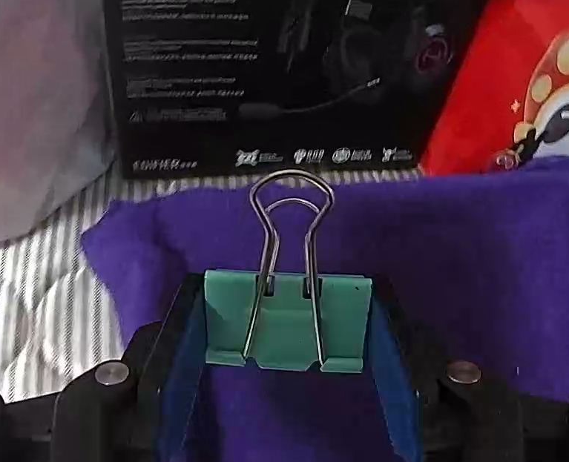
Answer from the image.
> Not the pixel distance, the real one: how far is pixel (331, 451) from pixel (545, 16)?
~10.3 inches
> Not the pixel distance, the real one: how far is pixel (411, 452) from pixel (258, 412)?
~5.8 inches
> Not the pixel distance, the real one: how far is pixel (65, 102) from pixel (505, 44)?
~9.8 inches
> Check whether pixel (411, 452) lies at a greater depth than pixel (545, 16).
no
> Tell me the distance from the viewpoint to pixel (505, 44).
~8.9 inches
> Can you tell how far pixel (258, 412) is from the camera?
~8.1 inches
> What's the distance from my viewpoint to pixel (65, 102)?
~8.3 inches
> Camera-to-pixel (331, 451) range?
~7.8 inches
